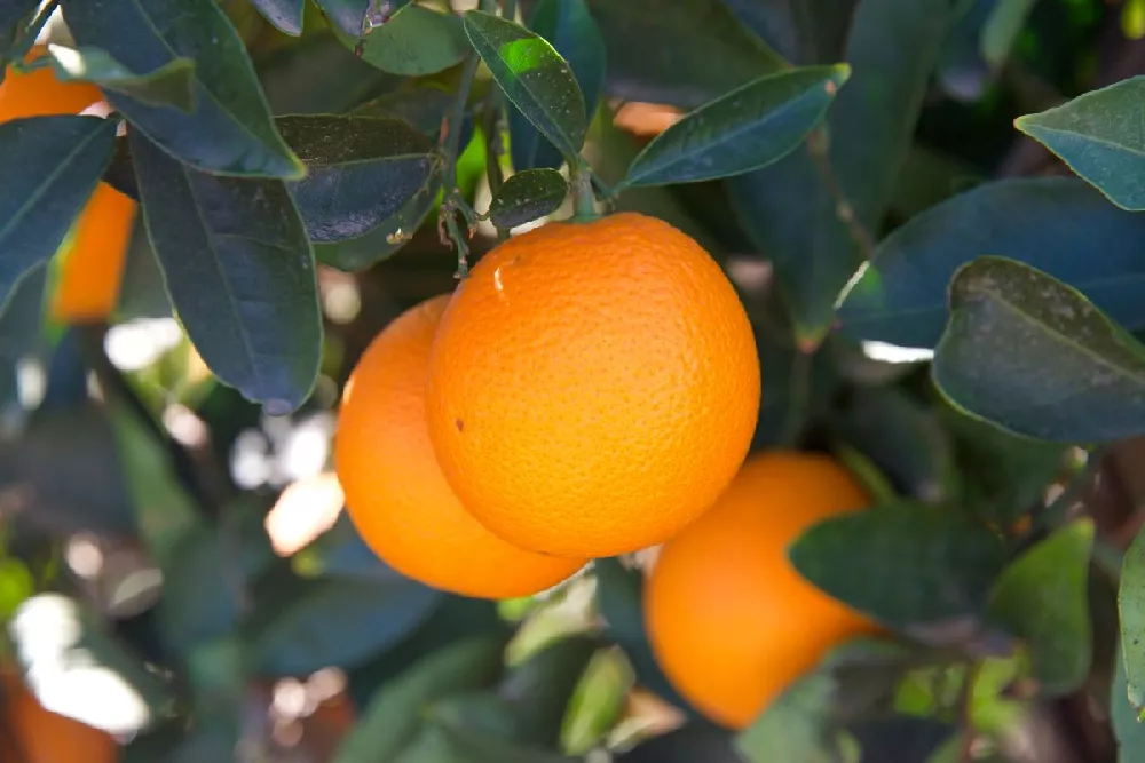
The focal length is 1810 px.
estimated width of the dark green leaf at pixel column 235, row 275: 3.3cm.
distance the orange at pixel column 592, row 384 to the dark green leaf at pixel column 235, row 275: 8.5cm.
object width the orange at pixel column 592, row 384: 7.8cm.
